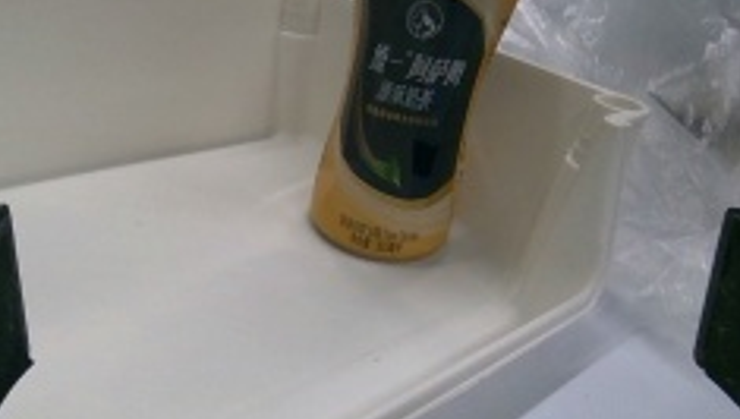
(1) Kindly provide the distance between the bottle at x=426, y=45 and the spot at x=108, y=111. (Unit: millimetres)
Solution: That's roughly 147 mm.
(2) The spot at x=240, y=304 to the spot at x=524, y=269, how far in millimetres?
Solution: Somewhere around 112 mm.
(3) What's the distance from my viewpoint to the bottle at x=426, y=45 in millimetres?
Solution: Depth: 243 mm.
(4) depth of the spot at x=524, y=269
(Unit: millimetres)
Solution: That's 277 mm.
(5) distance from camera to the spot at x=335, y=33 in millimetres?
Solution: Maybe 347 mm.
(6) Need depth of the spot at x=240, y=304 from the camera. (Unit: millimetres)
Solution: Looks like 242 mm.
